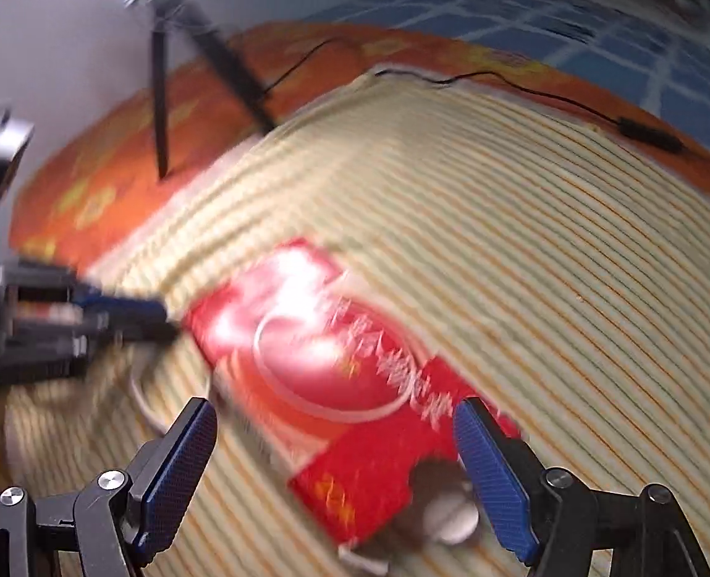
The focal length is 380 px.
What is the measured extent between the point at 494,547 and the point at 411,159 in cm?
22.7

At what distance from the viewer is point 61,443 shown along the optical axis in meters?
0.172

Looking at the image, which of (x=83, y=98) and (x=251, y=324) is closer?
(x=251, y=324)

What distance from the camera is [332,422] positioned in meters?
0.137

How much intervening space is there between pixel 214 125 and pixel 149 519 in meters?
0.401

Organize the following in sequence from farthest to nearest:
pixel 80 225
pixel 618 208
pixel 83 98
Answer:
pixel 83 98, pixel 80 225, pixel 618 208

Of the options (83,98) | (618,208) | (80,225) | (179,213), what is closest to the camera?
(618,208)

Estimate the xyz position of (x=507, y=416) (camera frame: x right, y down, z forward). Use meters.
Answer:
(0.062, 0.051, 0.139)

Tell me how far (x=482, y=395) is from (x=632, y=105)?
1.178 ft

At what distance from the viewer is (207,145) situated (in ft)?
1.131

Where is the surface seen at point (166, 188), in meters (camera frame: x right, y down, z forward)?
(-0.172, -0.093, 0.312)

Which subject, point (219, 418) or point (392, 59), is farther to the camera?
point (392, 59)

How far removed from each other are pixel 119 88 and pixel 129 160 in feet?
1.105

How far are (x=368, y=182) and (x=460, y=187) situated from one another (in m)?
0.058

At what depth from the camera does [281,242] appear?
0.723 feet

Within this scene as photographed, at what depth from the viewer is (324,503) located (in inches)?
4.75

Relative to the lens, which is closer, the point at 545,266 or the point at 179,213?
the point at 545,266

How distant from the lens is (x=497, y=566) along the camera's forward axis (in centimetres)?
11.1

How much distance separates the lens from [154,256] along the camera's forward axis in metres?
0.241

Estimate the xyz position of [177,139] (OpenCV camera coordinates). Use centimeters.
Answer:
(-19.9, -17.1, 37.4)

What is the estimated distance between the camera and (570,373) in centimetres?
14.9

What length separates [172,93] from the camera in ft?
1.625

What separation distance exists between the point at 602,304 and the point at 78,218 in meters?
0.470
